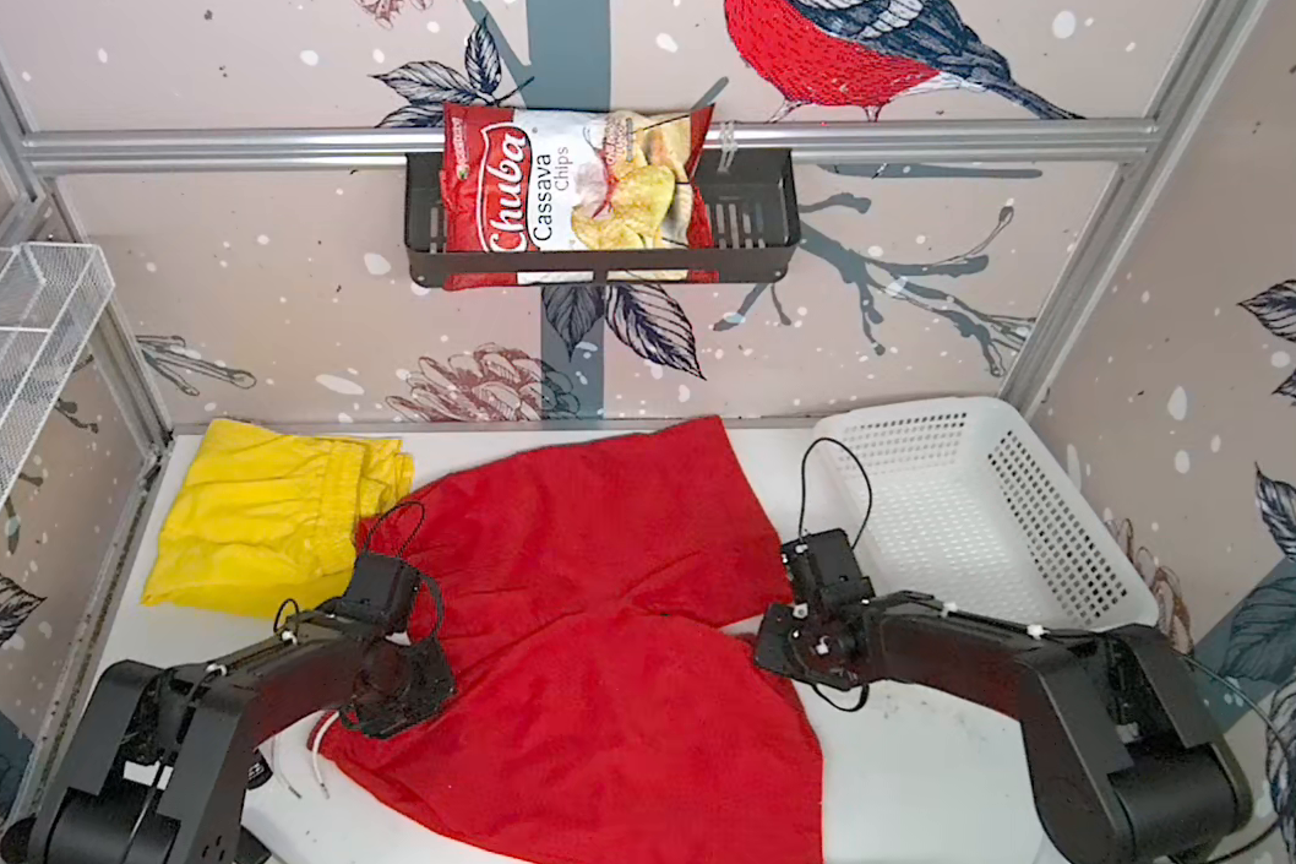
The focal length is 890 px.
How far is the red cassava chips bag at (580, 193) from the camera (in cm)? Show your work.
Opposite edges: (578, 105), (582, 281)
True size ≈ 17.0 cm
Apparent size = √((582 - 578)² + (281 - 105)²) = 176 px
Distance from the camera = focal length × true size / apparent size = 890 × 17.0 / 176 = 86.0 cm
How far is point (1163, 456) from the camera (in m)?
0.950
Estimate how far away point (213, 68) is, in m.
0.920
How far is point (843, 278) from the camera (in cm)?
114.2
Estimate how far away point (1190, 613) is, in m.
0.941
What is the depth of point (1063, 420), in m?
1.220
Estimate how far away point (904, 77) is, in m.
0.947
